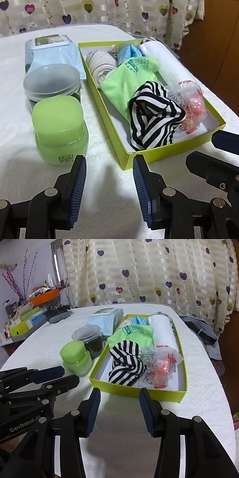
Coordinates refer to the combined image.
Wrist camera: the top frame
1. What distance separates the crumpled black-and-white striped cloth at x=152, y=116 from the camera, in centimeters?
roughly 17.3 centimeters
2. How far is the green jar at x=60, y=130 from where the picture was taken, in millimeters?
roughly 135 millimeters
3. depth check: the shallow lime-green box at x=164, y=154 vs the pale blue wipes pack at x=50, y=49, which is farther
the pale blue wipes pack
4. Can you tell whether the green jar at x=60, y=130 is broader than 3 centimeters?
yep
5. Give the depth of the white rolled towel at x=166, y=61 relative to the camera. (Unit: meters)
roughly 0.224 meters
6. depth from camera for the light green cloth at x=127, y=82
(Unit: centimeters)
roughly 19.7 centimeters
